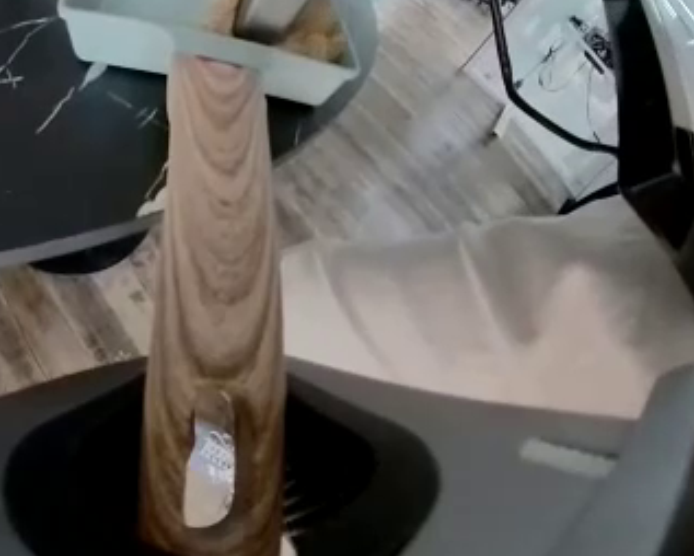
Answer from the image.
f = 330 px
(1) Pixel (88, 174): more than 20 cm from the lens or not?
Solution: No
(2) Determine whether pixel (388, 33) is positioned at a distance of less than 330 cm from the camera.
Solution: Yes
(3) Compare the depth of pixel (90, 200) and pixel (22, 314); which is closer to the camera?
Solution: Pixel (90, 200)
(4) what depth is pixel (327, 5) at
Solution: 15.2 cm
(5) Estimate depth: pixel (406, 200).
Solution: 133.8 cm
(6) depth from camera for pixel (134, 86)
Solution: 12.4 cm
